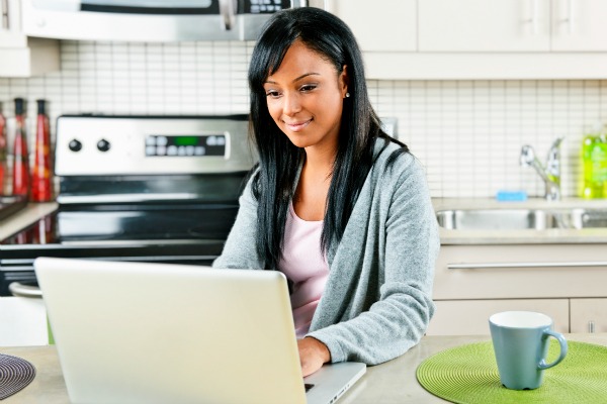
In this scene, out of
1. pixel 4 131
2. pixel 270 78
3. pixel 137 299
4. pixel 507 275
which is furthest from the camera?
pixel 4 131

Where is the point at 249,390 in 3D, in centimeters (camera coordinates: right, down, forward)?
(-7, 24, 119)

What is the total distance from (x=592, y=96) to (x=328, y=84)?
5.97 feet

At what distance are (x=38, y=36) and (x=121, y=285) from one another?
190cm

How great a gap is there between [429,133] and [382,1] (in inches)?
23.2

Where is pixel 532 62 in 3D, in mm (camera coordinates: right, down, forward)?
(706, -432, 2906)

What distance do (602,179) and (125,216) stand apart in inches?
62.7

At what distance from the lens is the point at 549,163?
10.5ft

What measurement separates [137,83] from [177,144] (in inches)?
12.0

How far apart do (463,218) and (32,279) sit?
140cm

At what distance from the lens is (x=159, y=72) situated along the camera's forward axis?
129 inches

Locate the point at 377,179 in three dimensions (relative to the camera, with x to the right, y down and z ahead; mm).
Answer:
(140, -43, 1773)

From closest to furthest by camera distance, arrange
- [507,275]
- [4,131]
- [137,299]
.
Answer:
[137,299] → [507,275] → [4,131]

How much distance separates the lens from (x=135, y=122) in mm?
3125

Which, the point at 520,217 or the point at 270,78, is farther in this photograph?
the point at 520,217

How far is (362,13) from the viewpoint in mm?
2879

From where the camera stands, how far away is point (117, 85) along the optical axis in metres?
3.26

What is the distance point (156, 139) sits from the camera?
312 cm

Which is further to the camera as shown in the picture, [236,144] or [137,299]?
[236,144]

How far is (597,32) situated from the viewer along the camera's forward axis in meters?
2.88

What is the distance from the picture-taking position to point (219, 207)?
10.2ft

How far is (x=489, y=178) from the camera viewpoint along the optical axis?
10.9ft
